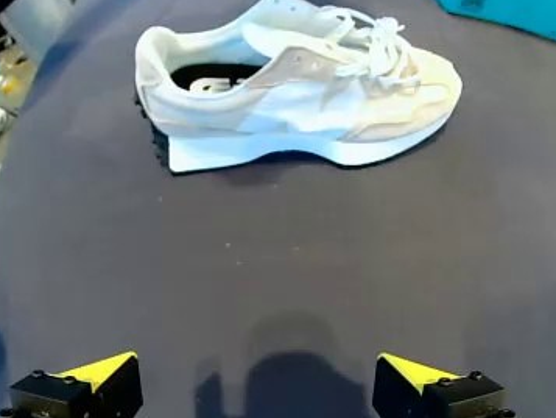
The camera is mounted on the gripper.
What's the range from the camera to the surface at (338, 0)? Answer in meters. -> ~0.395 m
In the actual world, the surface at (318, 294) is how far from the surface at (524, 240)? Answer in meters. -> ~0.210 m
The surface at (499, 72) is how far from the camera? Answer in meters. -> ~0.338 m
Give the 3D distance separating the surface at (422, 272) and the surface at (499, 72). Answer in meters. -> ~0.310 m
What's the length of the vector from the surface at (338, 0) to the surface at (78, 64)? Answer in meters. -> ~0.380 m
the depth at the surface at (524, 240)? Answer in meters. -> ~0.249 m
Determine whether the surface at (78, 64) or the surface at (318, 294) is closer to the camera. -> the surface at (318, 294)
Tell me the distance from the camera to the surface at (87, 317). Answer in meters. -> ~0.241 m
